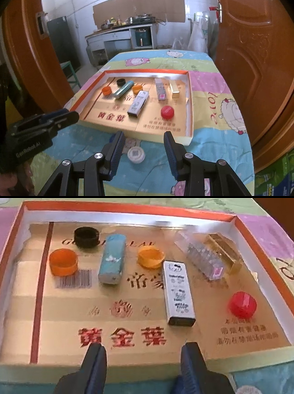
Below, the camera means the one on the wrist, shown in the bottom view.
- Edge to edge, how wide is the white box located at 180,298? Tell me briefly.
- 2.8 centimetres wide.
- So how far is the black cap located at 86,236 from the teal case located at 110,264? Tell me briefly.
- It comes to 7.4 centimetres.
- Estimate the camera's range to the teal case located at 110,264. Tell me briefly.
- It's roughly 27.9 centimetres from the lens.
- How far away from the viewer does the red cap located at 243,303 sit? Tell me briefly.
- Somewhere near 28.0 centimetres.
